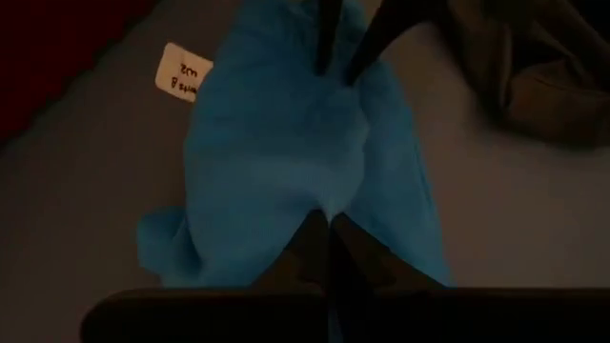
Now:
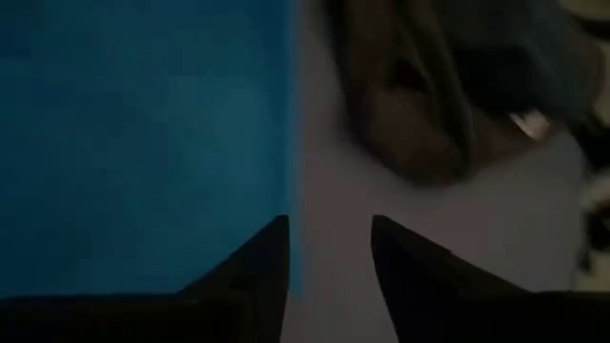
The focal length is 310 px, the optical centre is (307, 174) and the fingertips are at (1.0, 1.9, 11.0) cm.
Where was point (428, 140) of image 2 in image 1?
[578, 100]
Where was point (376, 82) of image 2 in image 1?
[503, 69]
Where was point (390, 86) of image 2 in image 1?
[518, 67]
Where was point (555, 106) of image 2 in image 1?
out of view
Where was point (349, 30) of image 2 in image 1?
[461, 36]
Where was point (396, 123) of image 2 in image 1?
[535, 98]
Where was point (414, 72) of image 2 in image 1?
[539, 45]
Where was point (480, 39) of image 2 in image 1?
out of view
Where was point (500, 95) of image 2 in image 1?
out of view
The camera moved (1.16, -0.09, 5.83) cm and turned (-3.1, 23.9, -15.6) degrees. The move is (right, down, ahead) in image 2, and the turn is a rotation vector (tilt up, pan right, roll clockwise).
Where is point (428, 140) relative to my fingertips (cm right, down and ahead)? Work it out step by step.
In image 1: (578, 100)
Lens distortion: small, but the point shifts too little to triangulate reliably
Estimated depth ≈ 21.3 cm
Right of the camera = (x − centre x) × depth / focal length = (428 − 307) × 21.3 / 310 = 8.3 cm
Down from the camera = (y − centre y) × depth / focal length = (140 − 174) × 21.3 / 310 = -2.3 cm
Offset = (right, down, depth) − fingertips = (8.3, -2.3, 21.3) − (1.0, 1.9, 11.0) = (7.3, -4.2, 10.3) cm
Between the fingers? no
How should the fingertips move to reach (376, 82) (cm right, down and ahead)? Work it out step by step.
In image 1: (503, 69)
Lens distortion: small
With the camera's turn undone = (503, 69) rotated by (3.1, -23.9, 15.6) degrees = (374, 101)
Parallax in y = 101 − 82 = 19 px
Pixels from centre = 101 − 174 = -73 px
Depth = (focal length × move down − pixels from centre × move ahead) / parallax = (310 × (-0.09) − (-73) × 5.83) / 19 = (-27.9 − (-425.59)) / 19 = 397.69 / 19 = 20.9 cm
Right of the camera = (x − centre x) × depth / focal length = (376 − 307) × 20.9 / 310 = 4.7 cm
Down from the camera = (y − centre y) × depth / focal length = (82 − 174) × 20.9 / 310 = -6.2 cm
Offset = (right, down, depth) − fingertips = (4.7, -6.2, 20.9) − (1.0, 1.9, 11.0) = (3.7, -8.1, 9.9) cm
Between the fingers? no
